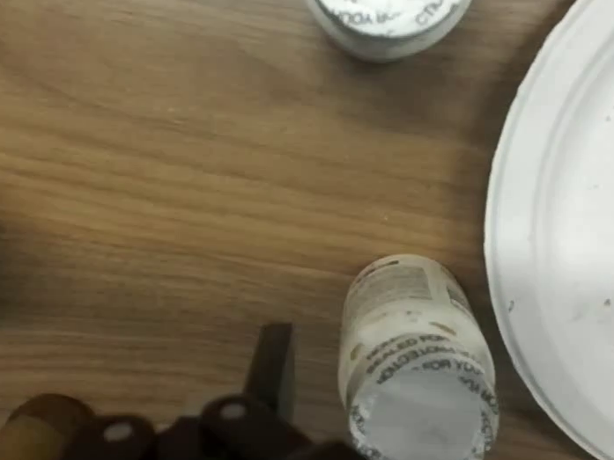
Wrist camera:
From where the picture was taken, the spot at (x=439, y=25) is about 147 mm away.
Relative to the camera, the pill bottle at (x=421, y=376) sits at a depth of 157 mm.
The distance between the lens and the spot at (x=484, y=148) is 229 mm.
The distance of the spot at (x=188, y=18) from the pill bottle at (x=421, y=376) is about 147 mm.
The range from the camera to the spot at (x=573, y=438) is 227 mm.
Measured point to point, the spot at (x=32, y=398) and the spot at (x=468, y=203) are 186 mm apart.
